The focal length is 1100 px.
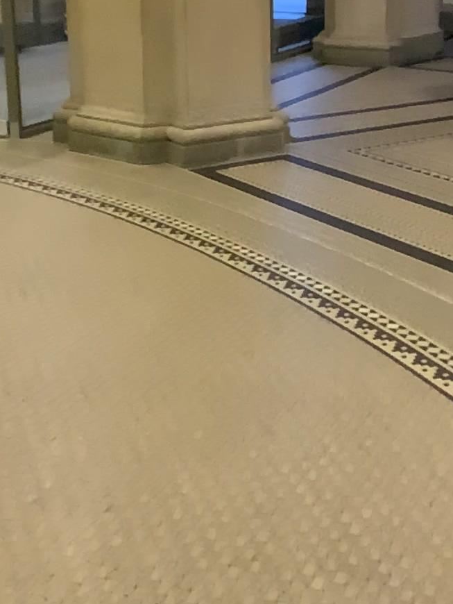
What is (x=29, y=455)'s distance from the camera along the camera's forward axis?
317 centimetres

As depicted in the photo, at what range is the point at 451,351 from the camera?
3804 millimetres

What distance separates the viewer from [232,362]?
148 inches

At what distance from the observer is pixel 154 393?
11.6 feet

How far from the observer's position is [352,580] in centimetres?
260

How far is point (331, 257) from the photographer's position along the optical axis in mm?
4742

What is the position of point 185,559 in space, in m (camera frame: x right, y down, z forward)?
(-0.09, 0.60, 2.69)

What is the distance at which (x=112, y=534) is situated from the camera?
2.80 metres

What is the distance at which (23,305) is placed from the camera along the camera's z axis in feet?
14.0

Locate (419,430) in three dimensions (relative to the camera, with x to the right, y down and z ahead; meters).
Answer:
(0.57, 0.37, 3.28)

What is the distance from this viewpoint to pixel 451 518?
2.83 meters
